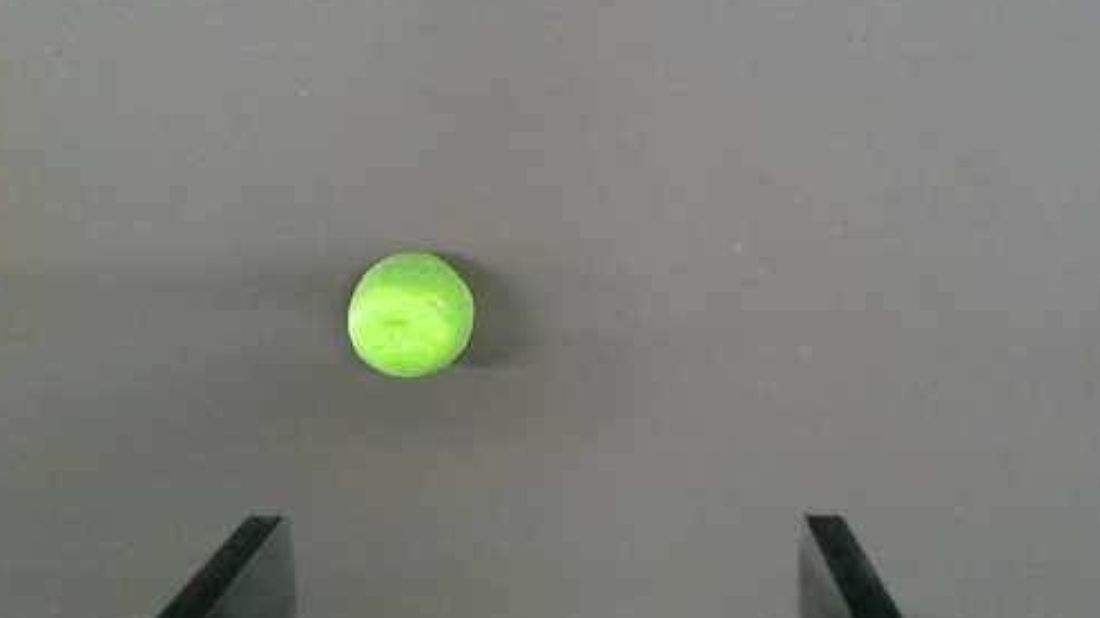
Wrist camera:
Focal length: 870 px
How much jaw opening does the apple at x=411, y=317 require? 3.0 in.
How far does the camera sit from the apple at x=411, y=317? 20.1 in.
